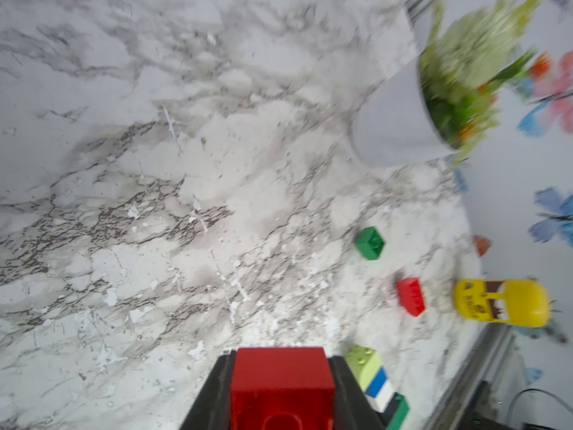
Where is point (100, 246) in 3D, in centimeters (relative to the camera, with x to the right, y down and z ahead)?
(-14.8, 2.4, 19.5)

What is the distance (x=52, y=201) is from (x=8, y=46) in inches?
4.42

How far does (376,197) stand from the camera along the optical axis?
16.49 inches

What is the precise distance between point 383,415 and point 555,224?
0.55 meters

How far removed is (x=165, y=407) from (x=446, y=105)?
40.9 cm

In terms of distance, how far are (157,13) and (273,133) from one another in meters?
0.16

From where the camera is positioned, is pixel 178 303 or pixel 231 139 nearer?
pixel 178 303

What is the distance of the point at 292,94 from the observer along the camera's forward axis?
0.34m

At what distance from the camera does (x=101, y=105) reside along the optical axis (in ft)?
0.70

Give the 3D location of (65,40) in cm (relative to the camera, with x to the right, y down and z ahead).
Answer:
(-18.2, -13.4, 20.5)

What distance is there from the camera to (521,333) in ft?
2.13

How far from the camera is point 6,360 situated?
0.511 ft

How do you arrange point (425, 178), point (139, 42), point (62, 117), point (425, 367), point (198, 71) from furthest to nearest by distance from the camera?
point (425, 178) > point (425, 367) > point (198, 71) > point (139, 42) > point (62, 117)

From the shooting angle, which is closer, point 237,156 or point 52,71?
point 52,71

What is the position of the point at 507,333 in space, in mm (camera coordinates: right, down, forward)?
(530, 268, 627)

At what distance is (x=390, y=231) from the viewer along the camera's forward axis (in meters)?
0.42

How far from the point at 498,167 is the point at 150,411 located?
0.75 metres

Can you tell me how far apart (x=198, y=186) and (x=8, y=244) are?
14.1 cm

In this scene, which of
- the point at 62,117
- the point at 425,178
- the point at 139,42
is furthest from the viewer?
the point at 425,178

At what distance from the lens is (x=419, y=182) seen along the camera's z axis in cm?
50.6

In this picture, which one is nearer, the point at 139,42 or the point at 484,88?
the point at 139,42

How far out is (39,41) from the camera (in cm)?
19.5

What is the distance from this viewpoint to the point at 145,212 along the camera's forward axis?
0.716ft
